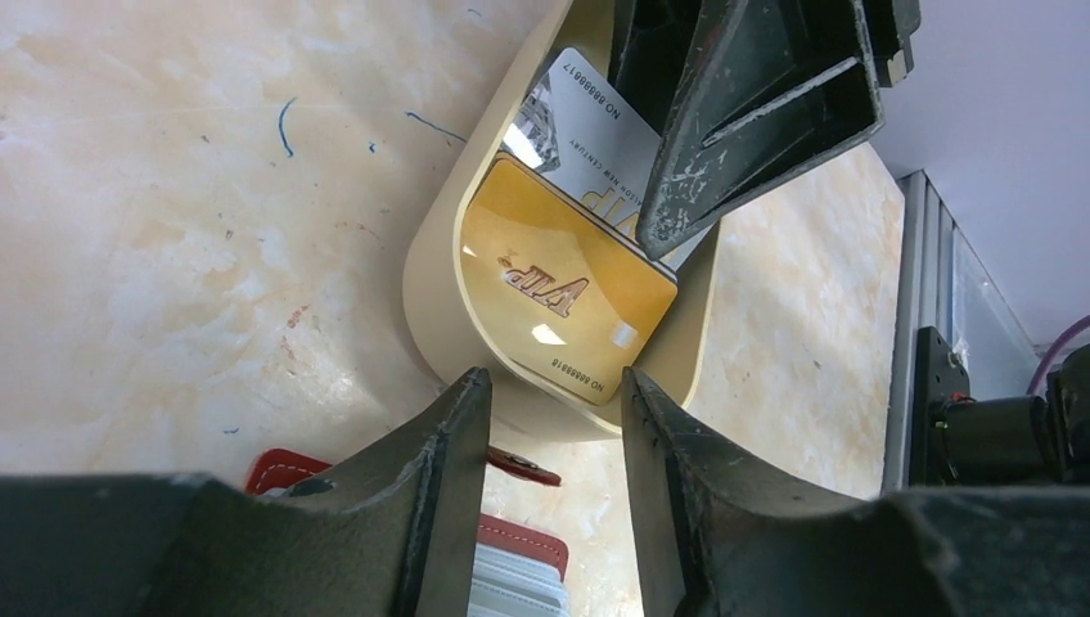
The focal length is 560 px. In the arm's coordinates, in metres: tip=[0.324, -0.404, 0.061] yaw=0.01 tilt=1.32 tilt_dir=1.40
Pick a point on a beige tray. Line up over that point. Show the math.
Beige tray: pixel (535, 405)
Going straight down, the gripper lands at: (548, 382)
Gap right in the picture: about 0.002 m
Gap up in the picture: about -0.004 m
Picture right, in the arm's axes = (cos(yaw), sin(yaw)) = (cos(0.01), sin(0.01)) = (1.000, 0.010)
Picture up, in the arm's axes = (-sin(yaw), cos(yaw)) = (-0.010, 1.000)
Move = gap right * picture right + gap up * picture up = 0.002 * (1.000, 0.010) + (-0.004) * (-0.010, 1.000) = (0.002, -0.004) m
Target = tip + move = (0.324, -0.404) + (0.002, -0.004) = (0.326, -0.408) m
Length of the move = sqrt(0.002^2 + (-0.004)^2) = 0.004 m
Already lined up (within 0.02 m)? 0.004 < 0.02, so yes
